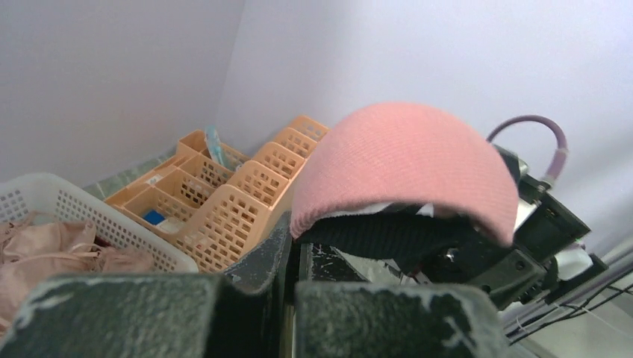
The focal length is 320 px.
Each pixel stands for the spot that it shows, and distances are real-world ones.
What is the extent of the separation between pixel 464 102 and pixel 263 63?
1.646 feet

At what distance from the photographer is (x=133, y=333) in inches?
1.20

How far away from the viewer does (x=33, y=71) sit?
48.7 cm

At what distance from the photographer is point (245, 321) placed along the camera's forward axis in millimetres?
46

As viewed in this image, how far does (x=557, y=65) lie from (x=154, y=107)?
2.742 feet

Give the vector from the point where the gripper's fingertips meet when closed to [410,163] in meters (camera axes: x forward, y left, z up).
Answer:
(-0.052, -0.035, 0.023)

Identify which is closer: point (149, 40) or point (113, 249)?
point (113, 249)

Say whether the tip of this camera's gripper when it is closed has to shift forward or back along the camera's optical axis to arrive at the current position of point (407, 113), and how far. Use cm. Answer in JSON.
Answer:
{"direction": "back", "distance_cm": 4.3}

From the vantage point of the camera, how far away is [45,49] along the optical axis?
1.590 ft

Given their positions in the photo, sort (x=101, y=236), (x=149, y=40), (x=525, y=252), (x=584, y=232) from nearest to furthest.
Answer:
(x=525, y=252) < (x=584, y=232) < (x=101, y=236) < (x=149, y=40)

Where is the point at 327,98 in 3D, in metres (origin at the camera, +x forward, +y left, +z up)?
(0.807, -0.029, 0.206)

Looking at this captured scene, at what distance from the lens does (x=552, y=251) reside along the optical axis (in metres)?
0.31

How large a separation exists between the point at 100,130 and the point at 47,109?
117 millimetres

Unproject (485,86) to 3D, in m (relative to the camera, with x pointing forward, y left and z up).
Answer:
(0.651, -0.346, 0.193)

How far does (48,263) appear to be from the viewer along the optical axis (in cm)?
48.3

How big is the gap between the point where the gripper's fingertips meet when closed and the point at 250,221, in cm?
36.0

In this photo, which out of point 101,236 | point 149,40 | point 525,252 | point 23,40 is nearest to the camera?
point 525,252

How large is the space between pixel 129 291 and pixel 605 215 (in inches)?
34.54

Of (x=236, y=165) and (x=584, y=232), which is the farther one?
(x=236, y=165)

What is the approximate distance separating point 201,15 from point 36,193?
0.48 meters

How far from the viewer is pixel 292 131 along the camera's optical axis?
26.28 inches

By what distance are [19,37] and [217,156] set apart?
0.41 m

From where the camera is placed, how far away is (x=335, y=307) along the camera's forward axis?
0.03 meters

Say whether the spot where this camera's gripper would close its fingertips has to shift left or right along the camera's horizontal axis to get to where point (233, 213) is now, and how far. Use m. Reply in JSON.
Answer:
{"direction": "left", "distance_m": 0.120}

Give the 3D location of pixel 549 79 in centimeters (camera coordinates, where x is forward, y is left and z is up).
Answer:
(60.3, -44.3, 19.3)

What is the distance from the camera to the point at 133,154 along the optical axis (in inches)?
30.21
